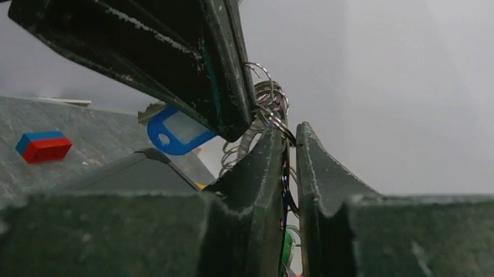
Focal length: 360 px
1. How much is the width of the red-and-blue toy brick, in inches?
1.9
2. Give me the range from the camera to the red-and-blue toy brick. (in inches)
22.6
